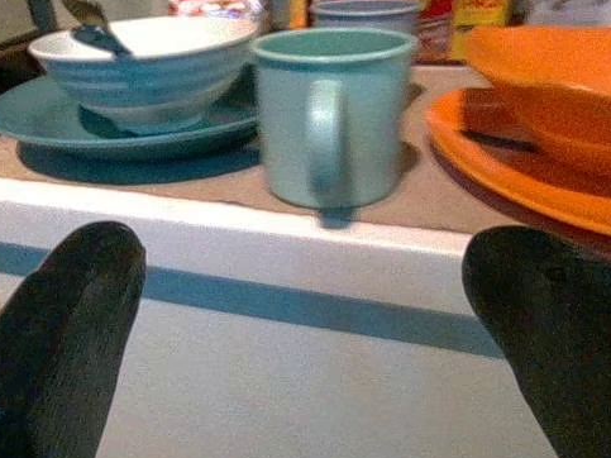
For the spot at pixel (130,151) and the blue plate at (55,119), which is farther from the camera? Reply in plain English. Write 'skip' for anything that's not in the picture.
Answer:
Checking the spot at pixel (130,151) against the blue plate at (55,119), the farther from the camera turns out to be the blue plate at (55,119).
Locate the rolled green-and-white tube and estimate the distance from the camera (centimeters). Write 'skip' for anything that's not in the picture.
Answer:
skip
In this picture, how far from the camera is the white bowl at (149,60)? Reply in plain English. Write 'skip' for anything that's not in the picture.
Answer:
The image puts the white bowl at (149,60) at a depth of 28 cm.
